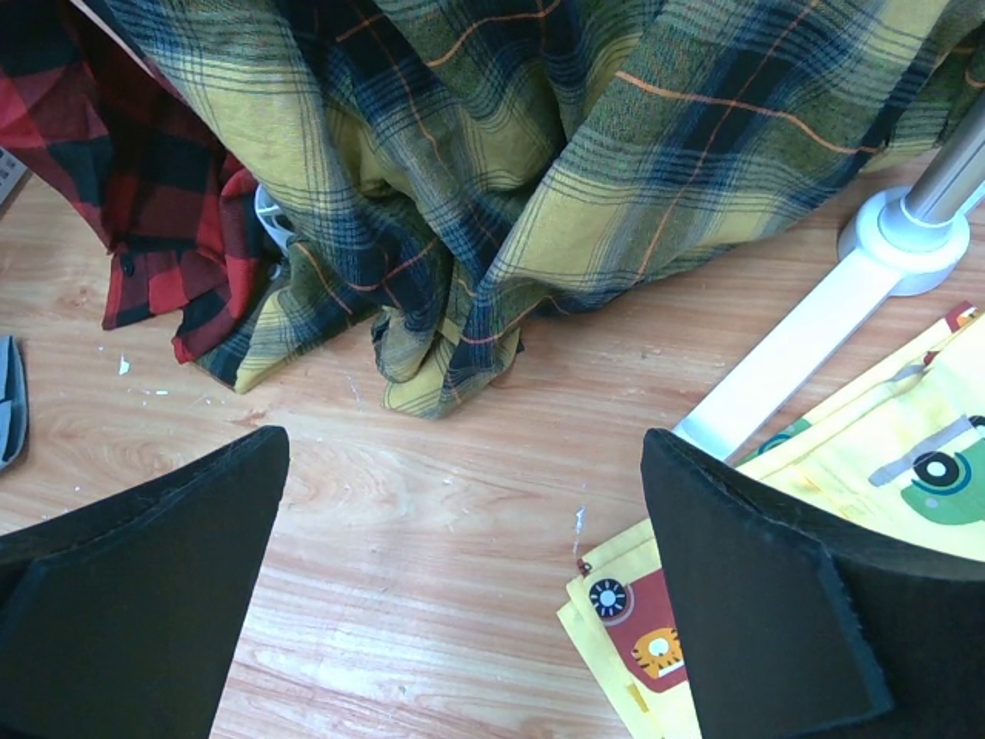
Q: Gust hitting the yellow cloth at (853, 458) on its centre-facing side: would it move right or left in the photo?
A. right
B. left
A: A.
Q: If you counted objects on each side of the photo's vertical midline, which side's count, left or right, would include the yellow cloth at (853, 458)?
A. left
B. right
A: B.
